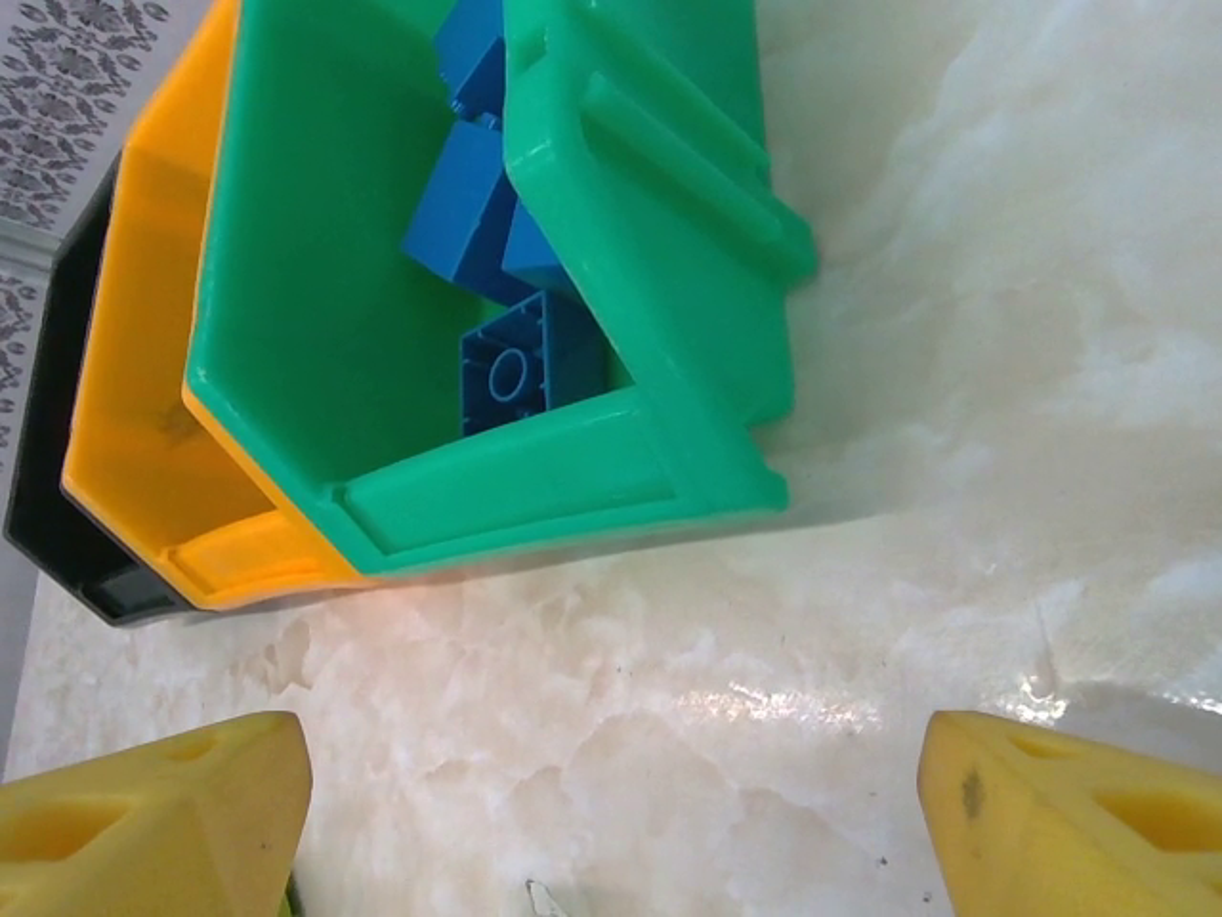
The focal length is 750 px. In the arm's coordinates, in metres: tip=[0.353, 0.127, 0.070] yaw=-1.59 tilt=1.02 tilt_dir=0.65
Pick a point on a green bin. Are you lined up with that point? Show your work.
Green bin: at (669, 172)
Where the gripper would land if lowered straight down: (849, 729)
Gap right in the picture ≈ 0.008 m, ignoring height (the point only appears left of the landing spot because of the viewpoint)
Gap up in the picture ≈ 0.082 m
Picture right, in the arm's axes = (cos(yaw), sin(yaw)) = (cos(-1.59), sin(-1.59)) = (-0.019, -1.000)
Picture up, in the arm's axes = (-sin(yaw), cos(yaw)) = (1.000, -0.019)
Move = gap right × picture right + gap up × picture up = 0.008 × (-0.019, -1.000) + 0.082 × (1.000, -0.019) = (0.082, -0.010) m
New position = tip + move = (0.353, 0.127) + (0.082, -0.010) = (0.435, 0.117) m
Distance to move = √(0.082² + (-0.010)²) = 0.083 m
Lined up (within 0.02 m)? 0.083 ≥ 0.02, so no
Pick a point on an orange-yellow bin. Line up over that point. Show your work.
Orange-yellow bin: at (153, 383)
Where the gripper would land if lowered straight down: (849, 729)
Gap right in the picture ≈ -0.225 m
Gap up in the picture ≈ 0.113 m
Picture right, in the arm's axes = (cos(yaw), sin(yaw)) = (cos(-1.59), sin(-1.59)) = (-0.019, -1.000)
Picture up, in the arm's axes = (-sin(yaw), cos(yaw)) = (1.000, -0.019)
Move = gap right × picture right + gap up × picture up = -0.225 × (-0.019, -1.000) + 0.113 × (1.000, -0.019) = (0.117, 0.223) m
New position = tip + move = (0.353, 0.127) + (0.117, 0.223) = (0.470, 0.350) m
Distance to move = √(0.117² + 0.223²) = 0.252 m
Lined up already (within 0.02 m)? 0.252 ≥ 0.02, so no
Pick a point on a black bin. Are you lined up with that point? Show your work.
Black bin: at (48, 478)
Where the gripper would land if lowered straight down: (849, 729)
Gap right in the picture ≈ -0.346 m
Gap up in the picture ≈ 0.098 m
Picture right, in the arm's axes = (cos(yaw), sin(yaw)) = (cos(-1.59), sin(-1.59)) = (-0.019, -1.000)
Picture up, in the arm's axes = (-sin(yaw), cos(yaw)) = (1.000, -0.019)
Move = gap right × picture right + gap up × picture up = -0.346 × (-0.019, -1.000) + 0.098 × (1.000, -0.019) = (0.105, 0.344) m
New position = tip + move = (0.353, 0.127) + (0.105, 0.344) = (0.458, 0.471) m
Distance to move = √(0.105² + 0.344²) = 0.360 m
Lined up (within 0.02 m)? 0.360 ≥ 0.02, so no
